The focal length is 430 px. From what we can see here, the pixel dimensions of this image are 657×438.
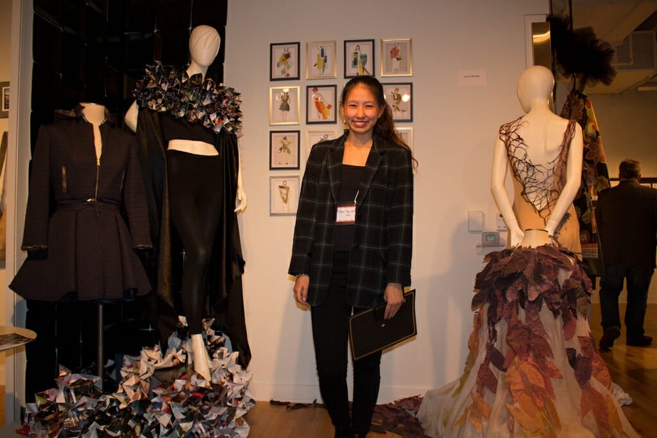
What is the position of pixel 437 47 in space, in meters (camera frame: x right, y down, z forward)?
(0.73, -1.15, 2.87)

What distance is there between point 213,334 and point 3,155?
5.00 ft

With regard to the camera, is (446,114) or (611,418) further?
(446,114)

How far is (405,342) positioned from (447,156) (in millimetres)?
1244

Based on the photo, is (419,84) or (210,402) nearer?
(210,402)

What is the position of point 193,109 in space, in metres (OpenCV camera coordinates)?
(-0.73, -0.59, 2.33)

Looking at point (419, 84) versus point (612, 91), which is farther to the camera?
point (612, 91)

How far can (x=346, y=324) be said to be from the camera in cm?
176

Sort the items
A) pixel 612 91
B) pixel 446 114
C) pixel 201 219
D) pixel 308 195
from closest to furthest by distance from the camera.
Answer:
pixel 308 195
pixel 201 219
pixel 446 114
pixel 612 91

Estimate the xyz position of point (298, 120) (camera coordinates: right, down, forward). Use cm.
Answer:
(-20, -67, 292)

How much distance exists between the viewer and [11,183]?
2.19m

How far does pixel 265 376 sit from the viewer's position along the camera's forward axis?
288cm

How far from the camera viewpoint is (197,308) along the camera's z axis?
7.07 feet

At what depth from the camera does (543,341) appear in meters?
1.83

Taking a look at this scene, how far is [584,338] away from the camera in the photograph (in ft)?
6.19

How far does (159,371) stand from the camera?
2131mm

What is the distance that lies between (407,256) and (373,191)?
296mm

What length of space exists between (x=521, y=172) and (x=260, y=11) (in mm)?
2084

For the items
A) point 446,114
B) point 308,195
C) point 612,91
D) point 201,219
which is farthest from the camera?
point 612,91

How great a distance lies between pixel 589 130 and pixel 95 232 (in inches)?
116

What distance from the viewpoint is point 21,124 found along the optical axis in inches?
86.3

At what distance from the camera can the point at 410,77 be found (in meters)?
2.88

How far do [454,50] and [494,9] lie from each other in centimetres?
37
